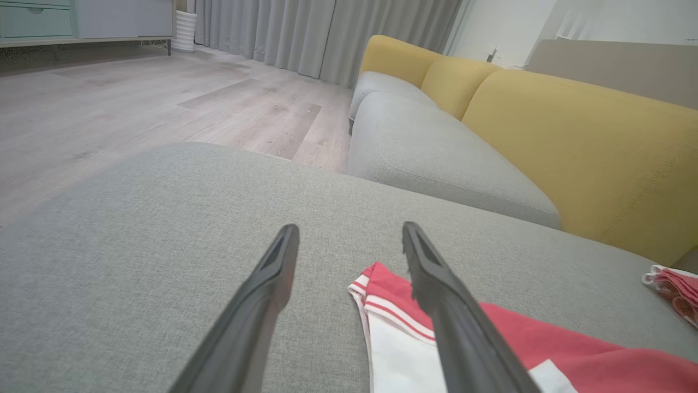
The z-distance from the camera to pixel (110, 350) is 15.6 centimeters.
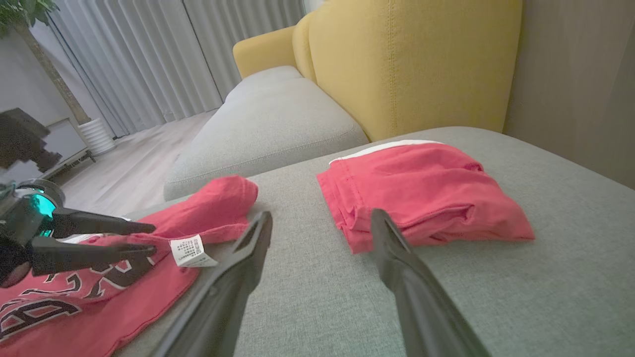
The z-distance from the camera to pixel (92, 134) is 267.4 centimeters.
